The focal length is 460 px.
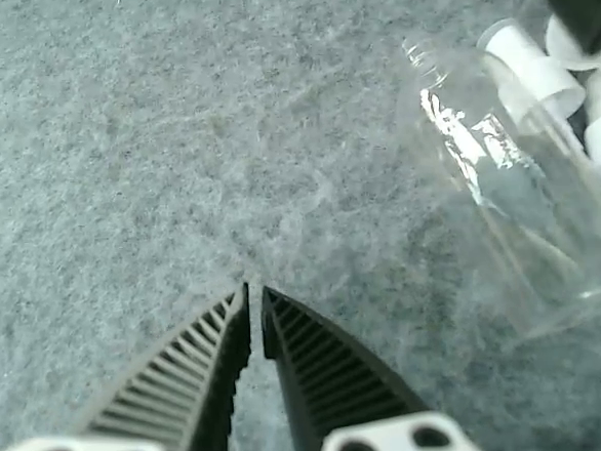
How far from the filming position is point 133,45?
0.234 meters

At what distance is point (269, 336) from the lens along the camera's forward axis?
0.123 meters

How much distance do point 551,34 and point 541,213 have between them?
65 millimetres

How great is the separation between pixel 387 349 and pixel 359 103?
3.79 inches

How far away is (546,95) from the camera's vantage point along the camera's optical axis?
0.163 m

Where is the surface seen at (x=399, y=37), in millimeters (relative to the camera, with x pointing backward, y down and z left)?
(-193, -78, -41)

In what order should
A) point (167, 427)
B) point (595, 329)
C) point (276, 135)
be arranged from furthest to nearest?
point (276, 135) → point (595, 329) → point (167, 427)

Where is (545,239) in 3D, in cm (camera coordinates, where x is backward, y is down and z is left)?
(-15.2, 0.4, -7.9)

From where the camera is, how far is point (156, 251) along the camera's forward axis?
0.615 ft

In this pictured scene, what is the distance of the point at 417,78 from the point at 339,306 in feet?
0.312

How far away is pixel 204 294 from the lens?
175mm

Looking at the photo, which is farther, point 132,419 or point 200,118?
point 200,118

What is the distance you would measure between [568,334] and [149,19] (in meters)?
0.232

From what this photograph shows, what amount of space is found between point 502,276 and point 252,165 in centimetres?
10.2

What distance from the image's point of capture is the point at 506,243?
15.5 centimetres

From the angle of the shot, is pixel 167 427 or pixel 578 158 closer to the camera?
pixel 167 427

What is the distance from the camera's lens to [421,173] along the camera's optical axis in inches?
6.71

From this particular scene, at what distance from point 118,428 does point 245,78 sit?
162mm

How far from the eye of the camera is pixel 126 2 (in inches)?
9.74

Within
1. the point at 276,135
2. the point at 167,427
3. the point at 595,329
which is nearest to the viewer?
the point at 167,427

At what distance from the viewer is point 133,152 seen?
0.209 meters

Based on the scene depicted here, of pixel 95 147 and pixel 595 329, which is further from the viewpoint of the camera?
pixel 95 147

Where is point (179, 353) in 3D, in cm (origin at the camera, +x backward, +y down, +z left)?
(-10.1, 2.8, 2.6)
